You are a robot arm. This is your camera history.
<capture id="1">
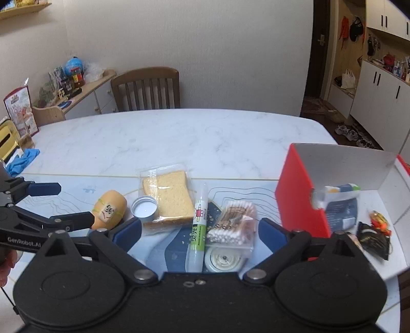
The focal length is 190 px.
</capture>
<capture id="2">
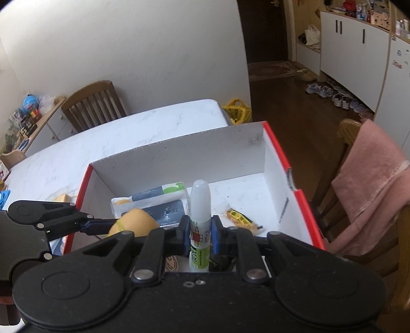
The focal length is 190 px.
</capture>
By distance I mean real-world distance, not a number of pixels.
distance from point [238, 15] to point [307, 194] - 1.173 m
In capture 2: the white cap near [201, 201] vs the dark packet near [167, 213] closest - The white cap
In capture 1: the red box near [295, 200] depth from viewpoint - 0.230 m
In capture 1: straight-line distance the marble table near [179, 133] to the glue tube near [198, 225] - 0.289 m
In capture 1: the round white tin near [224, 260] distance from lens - 0.227 m
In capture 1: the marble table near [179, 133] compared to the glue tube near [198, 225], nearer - The glue tube
